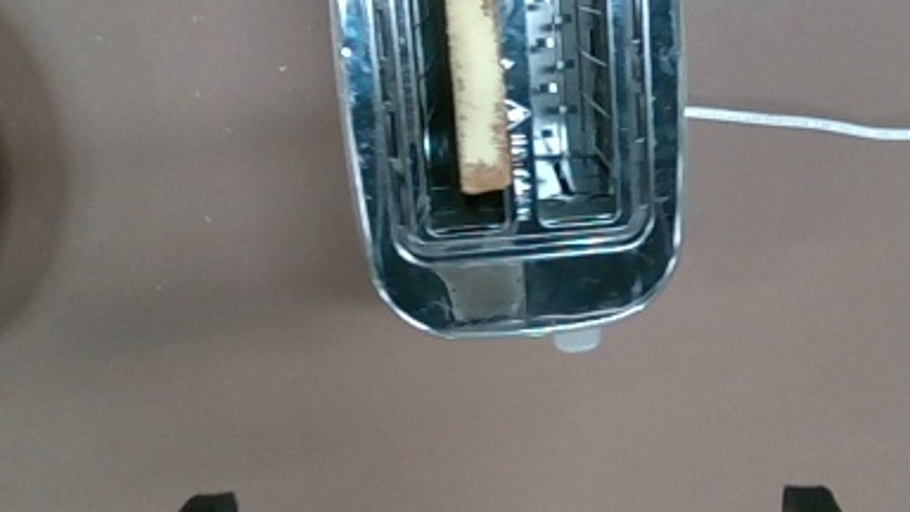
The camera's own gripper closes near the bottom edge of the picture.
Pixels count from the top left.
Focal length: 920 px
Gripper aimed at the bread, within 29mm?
No

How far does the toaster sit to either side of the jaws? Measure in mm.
About 14mm left.

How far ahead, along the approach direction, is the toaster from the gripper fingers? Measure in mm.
Approx. 260mm.

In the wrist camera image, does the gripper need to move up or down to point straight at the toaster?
Head up to aim at the toaster.

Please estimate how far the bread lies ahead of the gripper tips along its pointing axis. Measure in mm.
The bread: 259mm.

